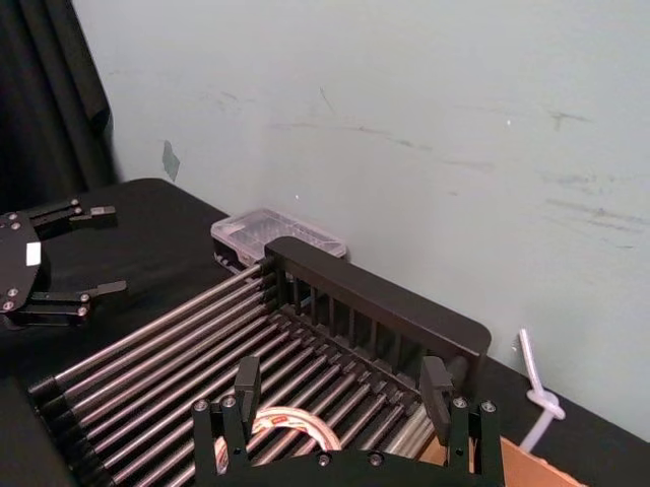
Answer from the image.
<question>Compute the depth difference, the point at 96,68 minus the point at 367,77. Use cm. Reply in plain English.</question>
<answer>by 46.1 centimetres</answer>
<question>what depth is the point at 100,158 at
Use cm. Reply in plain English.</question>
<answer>Close to 91.1 centimetres.</answer>
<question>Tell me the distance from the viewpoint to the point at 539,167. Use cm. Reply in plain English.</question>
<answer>I'd estimate 29.1 centimetres.</answer>
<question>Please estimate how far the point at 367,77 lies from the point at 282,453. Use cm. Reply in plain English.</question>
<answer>roughly 32.5 centimetres</answer>
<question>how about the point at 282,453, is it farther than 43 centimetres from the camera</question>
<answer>No.</answer>
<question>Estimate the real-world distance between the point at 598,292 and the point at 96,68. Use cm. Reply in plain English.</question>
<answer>roughly 96.3 centimetres</answer>
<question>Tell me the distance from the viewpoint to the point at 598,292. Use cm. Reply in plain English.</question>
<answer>Roughly 29.3 centimetres from the viewpoint.</answer>
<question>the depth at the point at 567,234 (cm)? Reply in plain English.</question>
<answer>The point at 567,234 sits about 29.4 centimetres away.</answer>
